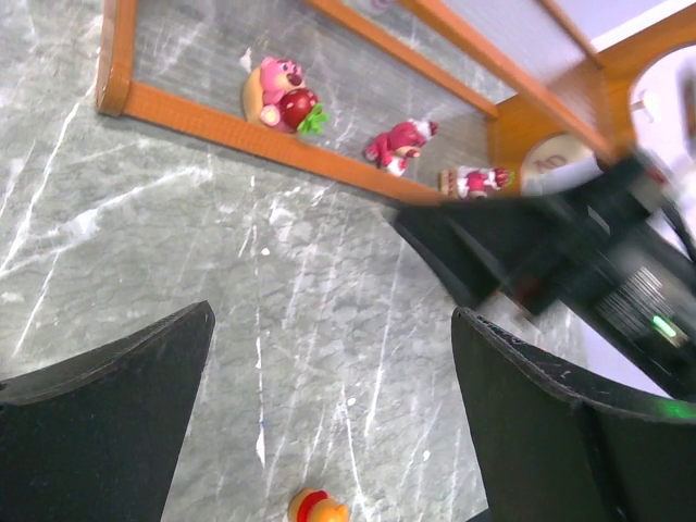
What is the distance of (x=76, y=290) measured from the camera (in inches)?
9.47

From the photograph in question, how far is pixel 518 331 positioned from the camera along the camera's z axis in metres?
0.557

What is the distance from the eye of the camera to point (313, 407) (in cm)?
32.8

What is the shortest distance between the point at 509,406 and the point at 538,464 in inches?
0.62

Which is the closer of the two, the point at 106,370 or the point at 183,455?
the point at 106,370

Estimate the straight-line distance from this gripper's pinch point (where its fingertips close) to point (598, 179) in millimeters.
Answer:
134

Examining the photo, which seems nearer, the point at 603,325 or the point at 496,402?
the point at 496,402

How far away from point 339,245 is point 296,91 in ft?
0.435

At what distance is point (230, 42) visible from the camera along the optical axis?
0.343 meters

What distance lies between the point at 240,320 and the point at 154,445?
0.649ft

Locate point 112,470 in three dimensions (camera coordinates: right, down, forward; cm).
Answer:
(-4.9, 4.4, 8.9)

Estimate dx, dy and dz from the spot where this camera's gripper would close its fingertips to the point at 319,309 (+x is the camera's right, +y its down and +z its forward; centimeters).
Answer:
(-1.7, 2.0, 20.1)

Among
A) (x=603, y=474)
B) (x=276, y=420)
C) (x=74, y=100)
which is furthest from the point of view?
(x=276, y=420)

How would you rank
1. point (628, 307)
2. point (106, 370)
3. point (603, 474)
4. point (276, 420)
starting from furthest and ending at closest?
point (276, 420), point (628, 307), point (106, 370), point (603, 474)

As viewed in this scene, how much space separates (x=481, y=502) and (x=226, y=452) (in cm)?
29.8

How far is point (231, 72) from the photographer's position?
0.338m

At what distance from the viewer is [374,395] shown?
37.2cm

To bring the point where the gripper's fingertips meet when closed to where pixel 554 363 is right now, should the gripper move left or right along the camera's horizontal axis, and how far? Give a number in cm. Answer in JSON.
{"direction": "right", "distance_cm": 5.1}

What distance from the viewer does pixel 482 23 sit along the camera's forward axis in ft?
0.982

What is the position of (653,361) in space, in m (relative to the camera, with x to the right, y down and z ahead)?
(0.148, 0.047, 0.203)

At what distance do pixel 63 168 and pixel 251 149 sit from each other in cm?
12.0

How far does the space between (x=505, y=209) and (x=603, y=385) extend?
0.458 ft

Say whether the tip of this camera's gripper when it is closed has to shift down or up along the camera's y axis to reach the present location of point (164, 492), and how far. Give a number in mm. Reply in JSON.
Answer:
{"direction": "down", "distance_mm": 44}

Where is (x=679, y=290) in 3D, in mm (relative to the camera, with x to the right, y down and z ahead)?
(153, 12, 194)

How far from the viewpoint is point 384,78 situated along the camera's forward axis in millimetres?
471

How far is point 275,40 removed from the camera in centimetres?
37.7

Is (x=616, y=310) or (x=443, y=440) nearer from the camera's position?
(x=616, y=310)
